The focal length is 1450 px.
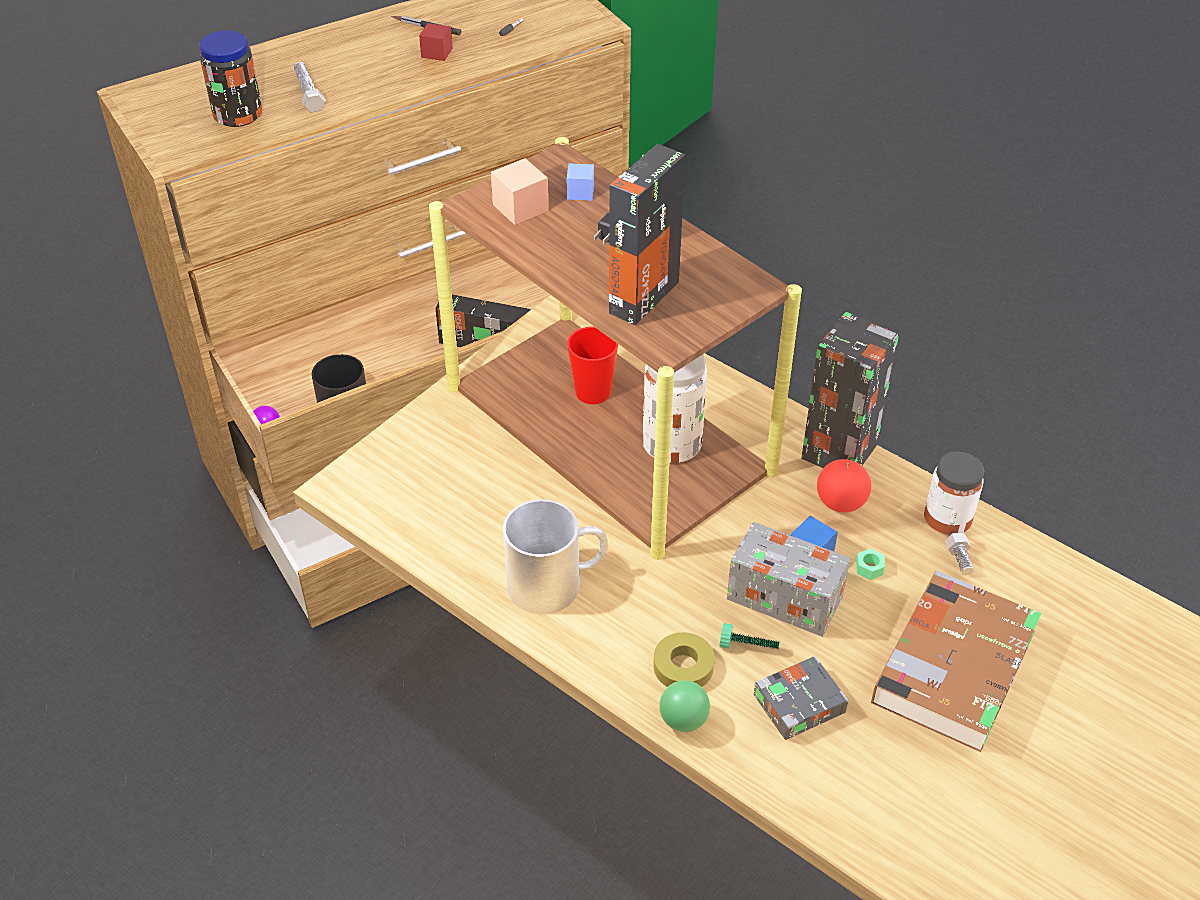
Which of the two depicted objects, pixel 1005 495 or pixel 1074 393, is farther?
pixel 1074 393

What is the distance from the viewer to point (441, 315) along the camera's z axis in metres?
1.90

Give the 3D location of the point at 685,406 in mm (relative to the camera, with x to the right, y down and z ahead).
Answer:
(107, -54, 1815)

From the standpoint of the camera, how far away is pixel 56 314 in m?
3.20

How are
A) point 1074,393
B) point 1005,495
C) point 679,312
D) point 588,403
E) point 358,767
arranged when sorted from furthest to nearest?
1. point 1074,393
2. point 1005,495
3. point 358,767
4. point 588,403
5. point 679,312

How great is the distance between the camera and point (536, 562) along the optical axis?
5.463ft

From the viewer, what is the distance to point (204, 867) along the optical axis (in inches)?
89.89

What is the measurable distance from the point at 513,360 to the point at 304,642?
2.731 feet

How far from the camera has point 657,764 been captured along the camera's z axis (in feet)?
7.92

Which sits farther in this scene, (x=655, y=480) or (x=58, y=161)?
(x=58, y=161)

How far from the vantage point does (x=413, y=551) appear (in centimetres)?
180.3

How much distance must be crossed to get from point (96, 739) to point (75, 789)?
0.316 feet

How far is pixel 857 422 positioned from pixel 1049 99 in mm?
2342

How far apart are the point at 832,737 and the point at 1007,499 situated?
1341mm

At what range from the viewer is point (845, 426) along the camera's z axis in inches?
71.98

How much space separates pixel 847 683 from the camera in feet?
5.47

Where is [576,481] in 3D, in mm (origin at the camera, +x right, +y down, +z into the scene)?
(-30, 41, 1871)
